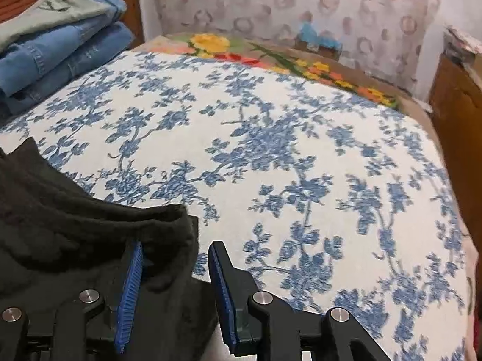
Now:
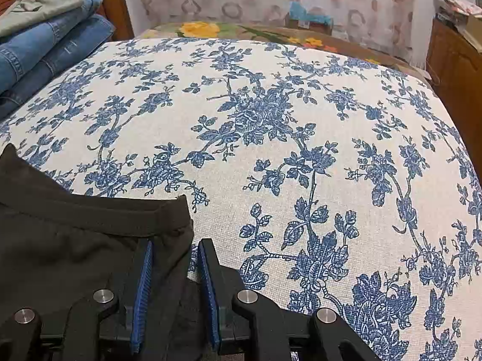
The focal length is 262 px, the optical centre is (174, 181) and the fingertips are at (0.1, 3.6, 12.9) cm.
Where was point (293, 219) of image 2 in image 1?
[288, 239]
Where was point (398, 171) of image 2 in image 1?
[383, 206]
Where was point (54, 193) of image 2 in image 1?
[64, 194]
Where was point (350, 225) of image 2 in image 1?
[336, 248]
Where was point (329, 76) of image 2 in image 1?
[332, 112]
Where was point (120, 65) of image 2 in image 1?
[140, 78]
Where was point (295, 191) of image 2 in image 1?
[292, 216]
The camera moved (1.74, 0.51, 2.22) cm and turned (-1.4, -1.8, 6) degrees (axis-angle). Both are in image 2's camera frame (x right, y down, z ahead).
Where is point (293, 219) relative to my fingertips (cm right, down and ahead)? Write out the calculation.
In image 1: (288, 239)
Lens distortion: too large to triangulate
Estimated depth: about 13.1 cm
Right of the camera: about 6.5 cm
Down from the camera: about 2.1 cm
Offset = (right, down, depth) - fingertips = (6.5, 2.1, 13.1) - (0.1, 3.6, 12.9) = (6.4, -1.5, 0.2) cm
Is that point where the fingertips would close? no
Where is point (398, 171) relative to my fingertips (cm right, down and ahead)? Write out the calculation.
In image 1: (383, 206)
Lens distortion: too large to triangulate
Estimated depth: about 13.3 cm
Right of the camera: about 15.8 cm
Down from the camera: about -0.7 cm
Offset = (right, down, depth) - fingertips = (15.8, -0.7, 13.3) - (0.1, 3.6, 12.9) = (15.7, -4.3, 0.4) cm
Is that point where the fingertips would close? no
